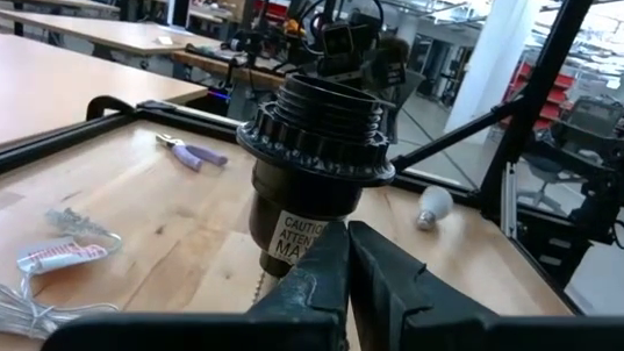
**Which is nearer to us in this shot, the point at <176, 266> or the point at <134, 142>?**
The point at <176, 266>

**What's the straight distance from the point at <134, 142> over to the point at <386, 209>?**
432 mm

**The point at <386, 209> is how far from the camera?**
628 mm

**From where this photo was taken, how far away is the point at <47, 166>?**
478 mm

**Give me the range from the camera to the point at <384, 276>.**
79 mm

